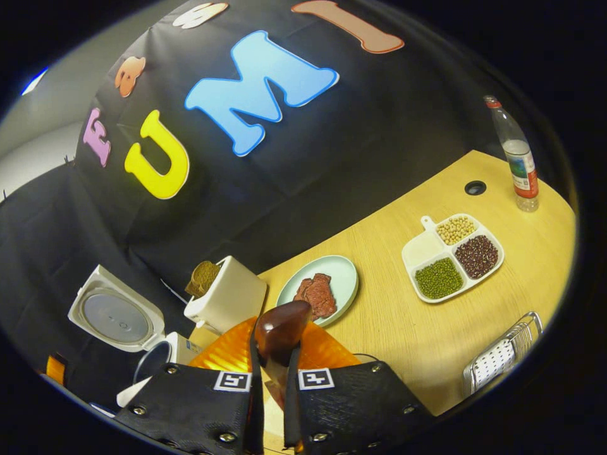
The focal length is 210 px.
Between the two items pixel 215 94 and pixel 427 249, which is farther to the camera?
pixel 215 94

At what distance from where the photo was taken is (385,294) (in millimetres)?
338

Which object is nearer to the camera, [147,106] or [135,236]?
[147,106]

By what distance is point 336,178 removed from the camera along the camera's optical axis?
0.504 metres

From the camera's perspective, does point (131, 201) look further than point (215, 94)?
Yes

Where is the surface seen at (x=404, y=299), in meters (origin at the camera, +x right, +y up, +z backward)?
(0.180, -0.137, -0.302)

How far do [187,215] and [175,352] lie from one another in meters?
0.520

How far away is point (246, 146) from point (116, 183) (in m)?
0.659

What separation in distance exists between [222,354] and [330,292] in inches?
13.85

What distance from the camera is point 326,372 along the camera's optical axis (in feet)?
0.220

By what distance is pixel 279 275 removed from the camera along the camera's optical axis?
0.623m

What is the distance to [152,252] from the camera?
0.750m

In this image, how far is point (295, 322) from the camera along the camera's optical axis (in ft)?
0.308

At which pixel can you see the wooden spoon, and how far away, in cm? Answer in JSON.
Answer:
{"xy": [280, 335], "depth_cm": 8.9}

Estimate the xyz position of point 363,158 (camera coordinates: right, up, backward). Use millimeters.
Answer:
(153, 193, -462)

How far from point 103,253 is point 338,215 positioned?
1107 mm

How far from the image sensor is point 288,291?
0.495 metres

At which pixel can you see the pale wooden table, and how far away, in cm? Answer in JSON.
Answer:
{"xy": [391, 328], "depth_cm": 27.1}

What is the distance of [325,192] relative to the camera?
0.530 metres
